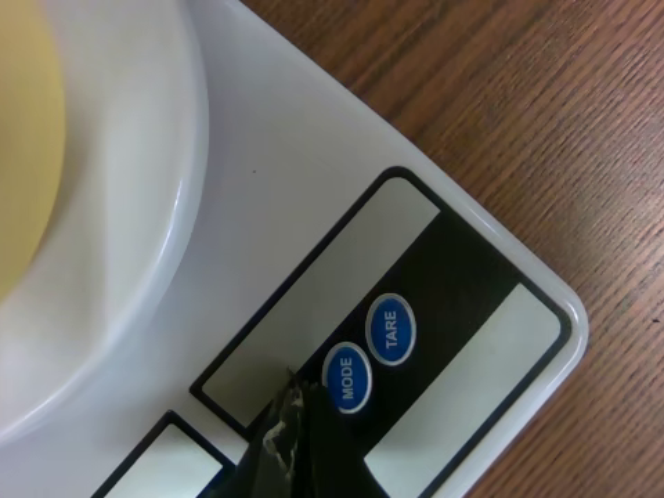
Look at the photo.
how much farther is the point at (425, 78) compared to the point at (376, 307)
0.025 m.
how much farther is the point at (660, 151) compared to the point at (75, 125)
0.035 m.
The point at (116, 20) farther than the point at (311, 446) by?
0.021 m.
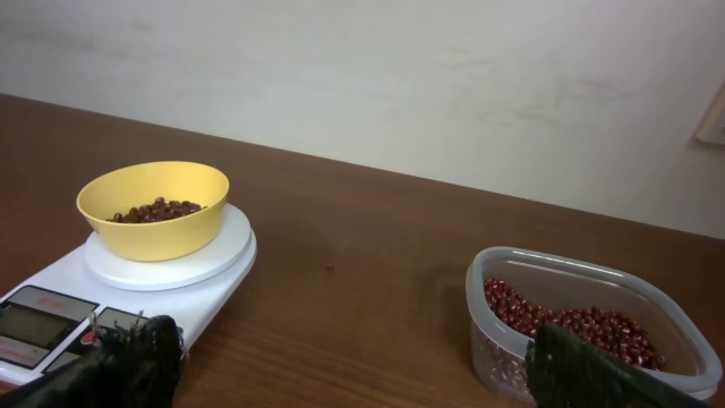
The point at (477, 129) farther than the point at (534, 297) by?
0.245 m.
